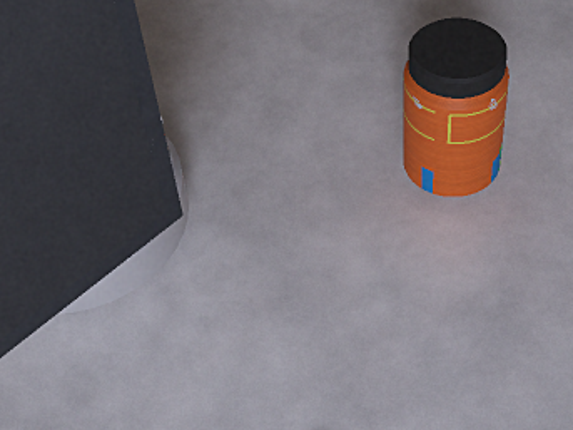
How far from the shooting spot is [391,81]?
732 mm

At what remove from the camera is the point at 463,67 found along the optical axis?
591 millimetres

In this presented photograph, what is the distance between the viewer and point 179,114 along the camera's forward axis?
72.7 centimetres

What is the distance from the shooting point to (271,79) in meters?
0.742

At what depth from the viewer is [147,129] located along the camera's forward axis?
45.4cm

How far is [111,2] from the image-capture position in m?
0.399
